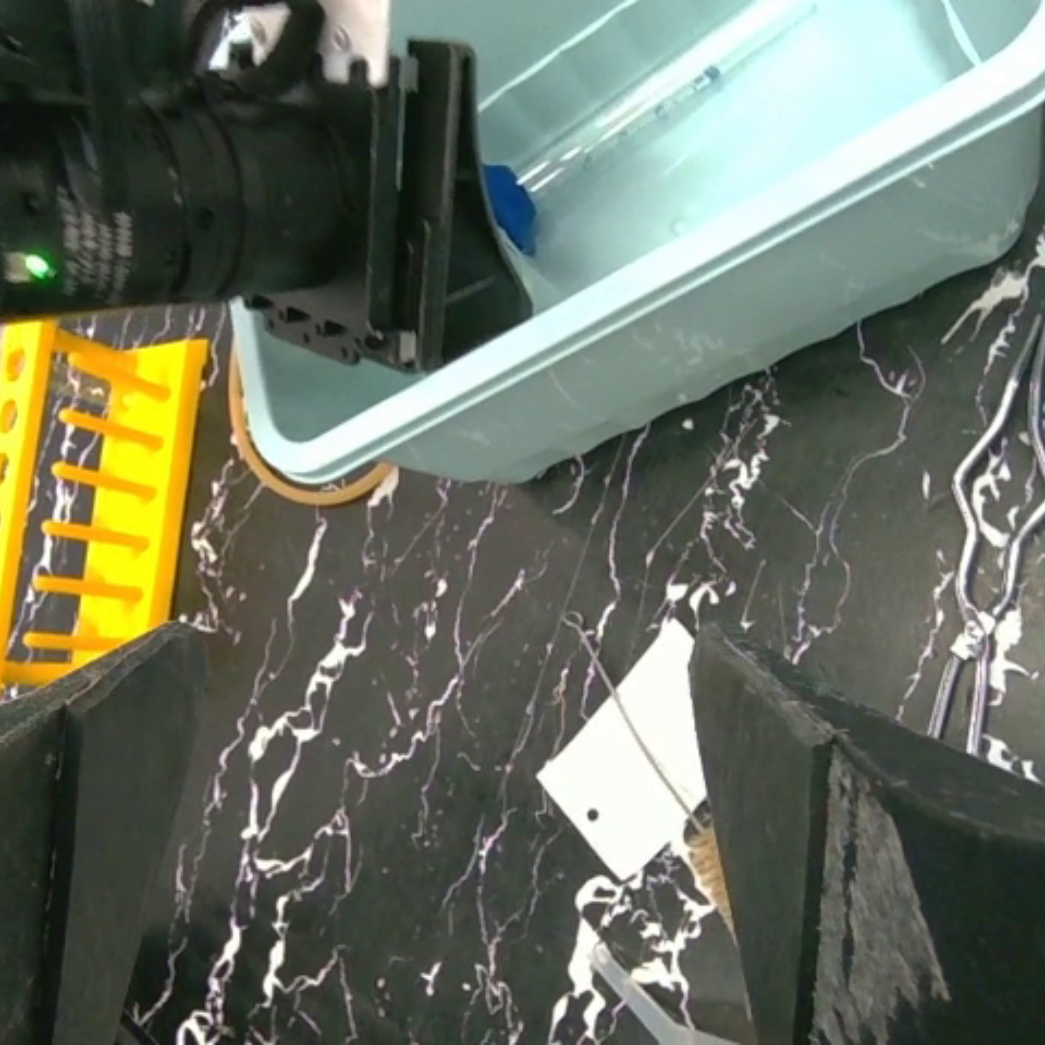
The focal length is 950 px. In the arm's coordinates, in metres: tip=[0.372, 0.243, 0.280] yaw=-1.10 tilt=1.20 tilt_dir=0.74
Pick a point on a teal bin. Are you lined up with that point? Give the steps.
Teal bin: pixel (769, 151)
Going straight down, the gripper lands at: (850, 712)
Error right in the picture ≈ -0.007 m
Error up in the picture ≈ 0.242 m
Picture right, in the arm's axes = (cos(yaw), sin(yaw)) = (cos(-1.10), sin(-1.10)) = (0.454, -0.891)
Picture up, in the arm's axes = (-sin(yaw), cos(yaw)) = (0.891, 0.454)
Move = error right * picture right + error up * picture up = -0.007 * (0.454, -0.891) + 0.242 * (0.891, 0.454) = (0.212, 0.116) m
Target = tip + move = (0.372, 0.243) + (0.212, 0.116) = (0.584, 0.359) m
Length of the move = sqrt(0.212^2 + 0.116^2) = 0.242 m
Lined up (within 0.02 m)? 0.242 >= 0.02, so no
